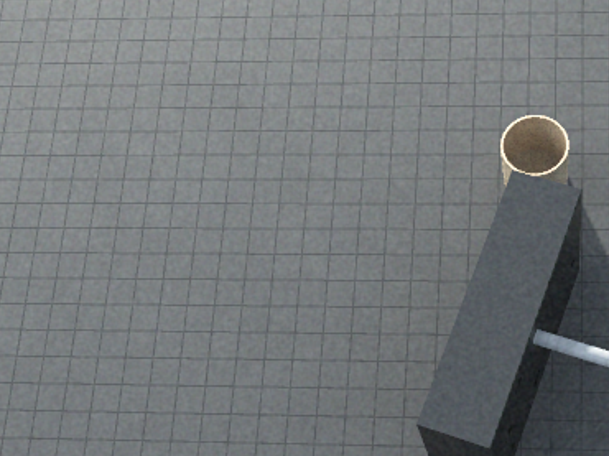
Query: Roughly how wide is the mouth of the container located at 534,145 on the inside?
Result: Around 1.4 inches
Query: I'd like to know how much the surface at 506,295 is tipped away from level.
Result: Around 0 deg
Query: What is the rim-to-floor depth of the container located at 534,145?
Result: Around 1.4 inches
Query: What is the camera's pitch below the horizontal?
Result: Around 63 deg
